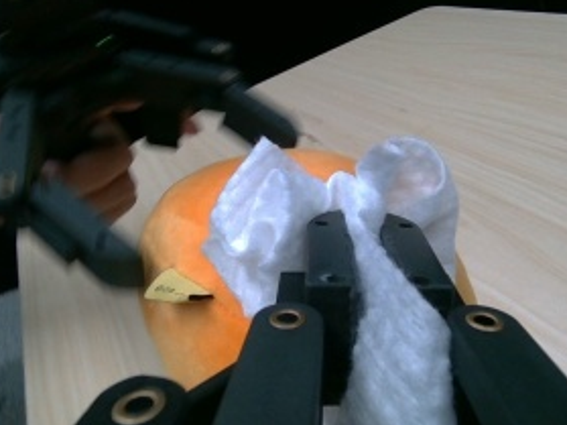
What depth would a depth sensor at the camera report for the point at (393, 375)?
About 6.4 cm.
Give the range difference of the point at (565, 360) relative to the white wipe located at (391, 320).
About 10.6 cm.
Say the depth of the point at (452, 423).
About 5.9 cm.
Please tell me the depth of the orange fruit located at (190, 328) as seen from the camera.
About 11.0 cm.
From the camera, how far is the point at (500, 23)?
About 50.5 cm.
